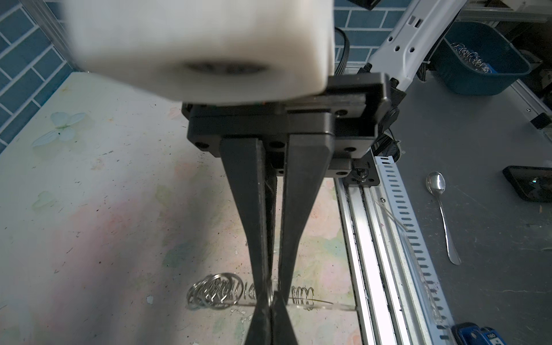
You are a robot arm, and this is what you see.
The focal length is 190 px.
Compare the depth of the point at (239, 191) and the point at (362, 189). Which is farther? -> Probably the point at (362, 189).
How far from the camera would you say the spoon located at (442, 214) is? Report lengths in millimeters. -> Approximately 355 millimeters.
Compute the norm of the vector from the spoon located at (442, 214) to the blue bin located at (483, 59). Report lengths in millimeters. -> About 558 millimeters apart.
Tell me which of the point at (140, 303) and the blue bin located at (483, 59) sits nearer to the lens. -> It looks like the point at (140, 303) is nearer.
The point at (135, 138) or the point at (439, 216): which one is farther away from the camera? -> The point at (135, 138) is deeper.
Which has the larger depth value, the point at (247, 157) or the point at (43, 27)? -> I think the point at (43, 27).
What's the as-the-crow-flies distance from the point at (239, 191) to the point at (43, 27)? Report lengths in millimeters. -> Estimated: 766 millimeters.
